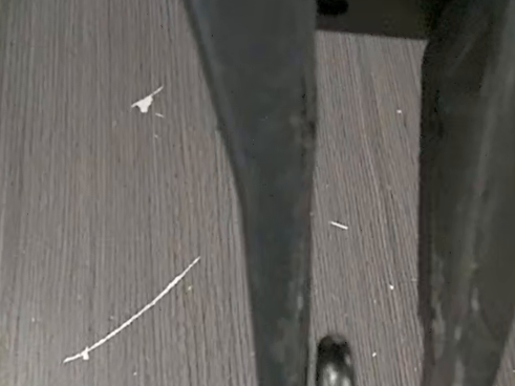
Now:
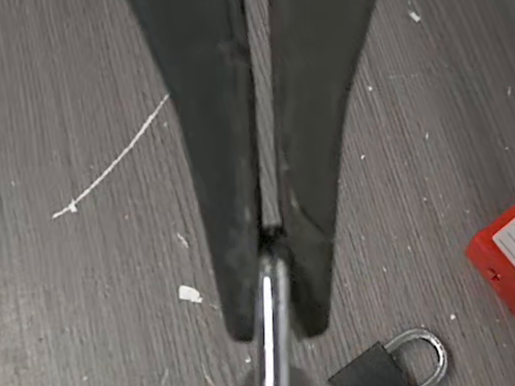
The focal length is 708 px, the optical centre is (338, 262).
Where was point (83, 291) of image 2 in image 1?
out of view
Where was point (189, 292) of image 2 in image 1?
out of view
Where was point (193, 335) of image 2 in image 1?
out of view
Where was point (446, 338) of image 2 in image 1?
out of view
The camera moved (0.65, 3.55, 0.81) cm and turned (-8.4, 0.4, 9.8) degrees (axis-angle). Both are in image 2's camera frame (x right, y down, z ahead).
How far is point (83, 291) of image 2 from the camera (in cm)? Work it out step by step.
Match in image 1: out of view, so can't triangulate
Depth by eye ≈ 32.0 cm
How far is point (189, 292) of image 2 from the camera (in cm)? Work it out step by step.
Match in image 1: out of view, so can't triangulate
Depth by eye ≈ 32.1 cm
